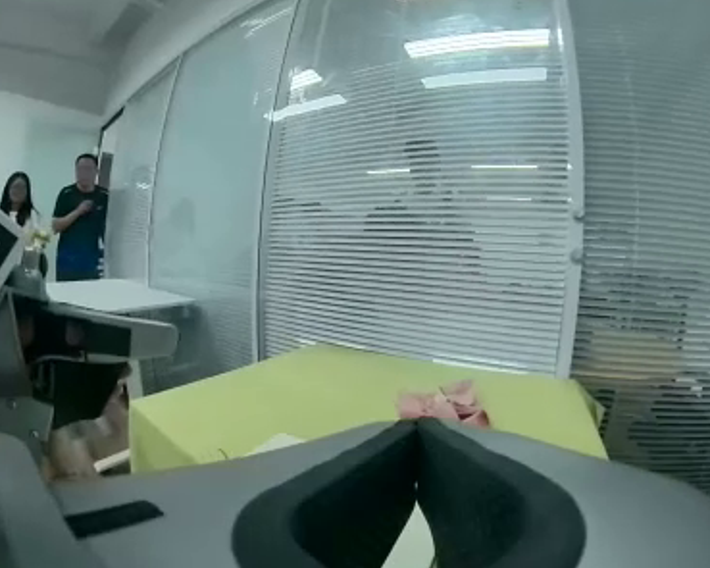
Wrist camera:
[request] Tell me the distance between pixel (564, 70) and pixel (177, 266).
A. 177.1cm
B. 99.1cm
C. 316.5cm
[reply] A.
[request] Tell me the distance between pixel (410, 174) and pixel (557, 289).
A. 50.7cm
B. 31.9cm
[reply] A.
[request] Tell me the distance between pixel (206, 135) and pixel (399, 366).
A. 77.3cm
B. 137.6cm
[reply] B.
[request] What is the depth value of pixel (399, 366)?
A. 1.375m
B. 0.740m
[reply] B.
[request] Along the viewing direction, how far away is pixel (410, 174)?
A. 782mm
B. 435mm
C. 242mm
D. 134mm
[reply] A.
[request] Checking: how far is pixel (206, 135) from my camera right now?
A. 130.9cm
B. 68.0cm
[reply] A.
